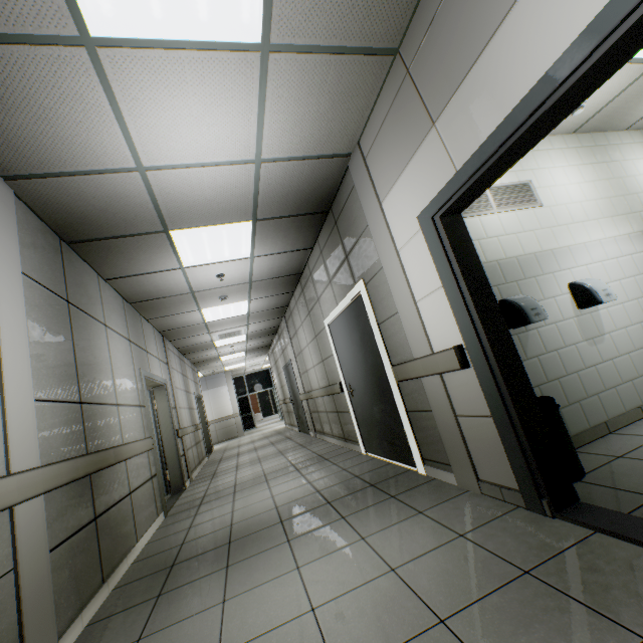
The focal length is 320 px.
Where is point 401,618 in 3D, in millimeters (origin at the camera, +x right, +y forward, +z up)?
(376, 1512, -1396)

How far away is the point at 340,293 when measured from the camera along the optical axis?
14.9 ft

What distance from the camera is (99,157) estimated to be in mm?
2506

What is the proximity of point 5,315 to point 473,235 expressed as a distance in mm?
3901

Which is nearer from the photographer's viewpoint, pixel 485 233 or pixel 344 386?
pixel 485 233

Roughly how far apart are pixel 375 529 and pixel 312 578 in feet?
2.00

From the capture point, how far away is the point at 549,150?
3.89 m

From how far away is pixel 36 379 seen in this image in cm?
238

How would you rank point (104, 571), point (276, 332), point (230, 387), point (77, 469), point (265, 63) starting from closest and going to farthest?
1. point (265, 63)
2. point (77, 469)
3. point (104, 571)
4. point (276, 332)
5. point (230, 387)

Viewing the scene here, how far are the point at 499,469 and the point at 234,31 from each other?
336 cm

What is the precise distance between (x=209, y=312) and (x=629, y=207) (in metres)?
6.91

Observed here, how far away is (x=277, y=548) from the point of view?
2609 millimetres

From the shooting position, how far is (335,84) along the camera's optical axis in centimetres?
247

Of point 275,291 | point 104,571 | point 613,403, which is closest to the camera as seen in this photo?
point 104,571

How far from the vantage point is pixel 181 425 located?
283 inches

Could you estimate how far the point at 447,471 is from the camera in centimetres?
291

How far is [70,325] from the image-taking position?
10.2 ft

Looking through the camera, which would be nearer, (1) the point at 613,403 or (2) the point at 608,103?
(1) the point at 613,403

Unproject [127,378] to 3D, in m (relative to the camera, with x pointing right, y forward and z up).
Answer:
(-2.64, 4.37, -0.77)

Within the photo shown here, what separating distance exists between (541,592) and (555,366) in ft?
7.19

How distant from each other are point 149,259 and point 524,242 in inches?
174

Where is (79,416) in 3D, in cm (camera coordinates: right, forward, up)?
(-217, 288, -85)
